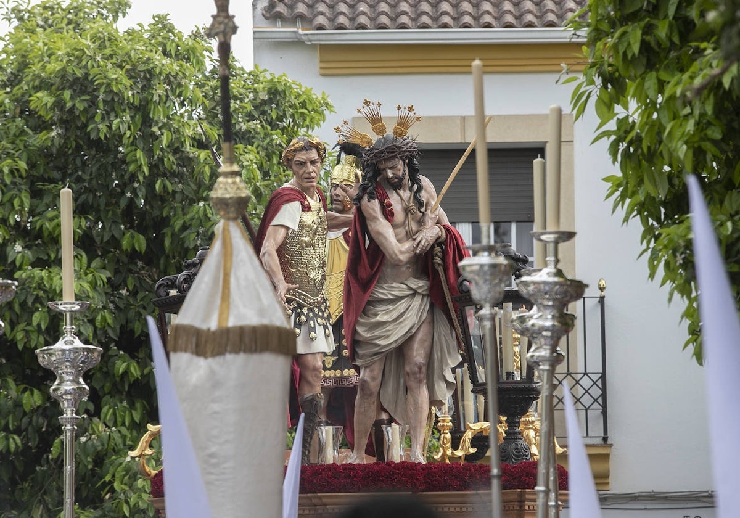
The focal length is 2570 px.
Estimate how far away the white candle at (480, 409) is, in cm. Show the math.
Edge pixels: (479, 394), (481, 421)
Actual size ~ 17.1 cm
Size in the image = sqrt((481 - 479)**2 + (421 - 394)**2) = 27 px
Depth = focal length * actual size / size in the image = 2570 * 17.1 / 27 = 1627.7 cm
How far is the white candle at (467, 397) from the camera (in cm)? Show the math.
Edge pixels: (466, 364), (470, 423)
Actual size ~ 37.3 cm
Size in the image = sqrt((470 - 466)**2 + (423 - 364)**2) = 59 px
Depth = focal length * actual size / size in the image = 2570 * 37.3 / 59 = 1624.8 cm
